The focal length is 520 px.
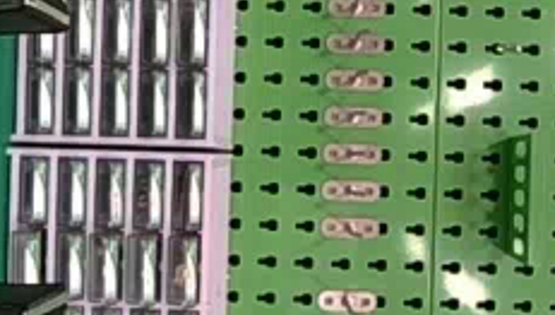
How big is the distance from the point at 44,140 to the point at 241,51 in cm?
27.7

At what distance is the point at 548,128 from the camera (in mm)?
682

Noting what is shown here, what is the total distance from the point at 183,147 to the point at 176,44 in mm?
111

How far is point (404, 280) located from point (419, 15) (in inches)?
14.02

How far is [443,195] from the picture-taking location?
690 millimetres

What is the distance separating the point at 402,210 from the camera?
2.272 feet

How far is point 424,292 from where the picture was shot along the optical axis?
689 mm

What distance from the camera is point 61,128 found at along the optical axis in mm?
564

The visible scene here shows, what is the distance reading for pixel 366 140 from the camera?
2.278 feet

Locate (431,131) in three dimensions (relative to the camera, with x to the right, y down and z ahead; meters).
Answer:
(0.206, -0.036, 0.690)

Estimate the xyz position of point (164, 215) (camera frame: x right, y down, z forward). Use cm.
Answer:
(-11.9, 6.1, 55.1)

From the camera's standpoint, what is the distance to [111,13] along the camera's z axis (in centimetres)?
56.5

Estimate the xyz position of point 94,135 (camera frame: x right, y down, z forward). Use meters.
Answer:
(-0.196, -0.023, 0.564)

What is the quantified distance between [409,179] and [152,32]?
375mm

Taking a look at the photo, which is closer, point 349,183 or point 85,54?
point 85,54

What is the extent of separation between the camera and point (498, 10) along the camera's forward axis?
0.693 meters

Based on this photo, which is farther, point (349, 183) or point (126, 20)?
point (349, 183)

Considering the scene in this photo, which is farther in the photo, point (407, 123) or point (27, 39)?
point (407, 123)

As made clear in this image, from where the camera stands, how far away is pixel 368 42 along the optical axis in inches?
27.41

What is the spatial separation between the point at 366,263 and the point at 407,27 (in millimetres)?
322

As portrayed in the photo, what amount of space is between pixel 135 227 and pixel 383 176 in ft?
1.075
